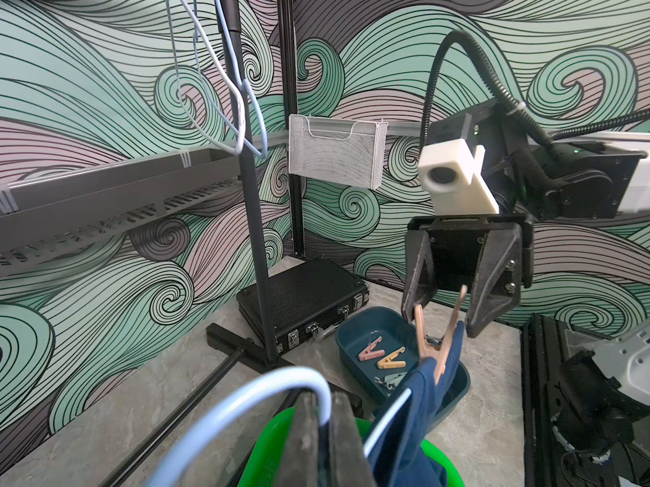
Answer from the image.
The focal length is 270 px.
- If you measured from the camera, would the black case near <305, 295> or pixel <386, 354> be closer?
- pixel <386, 354>
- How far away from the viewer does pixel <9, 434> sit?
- 433 mm
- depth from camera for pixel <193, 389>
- 541 mm
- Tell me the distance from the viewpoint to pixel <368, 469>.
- 61 mm
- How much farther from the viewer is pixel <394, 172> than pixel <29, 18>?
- 410 mm
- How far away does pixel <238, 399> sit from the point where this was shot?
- 63 mm
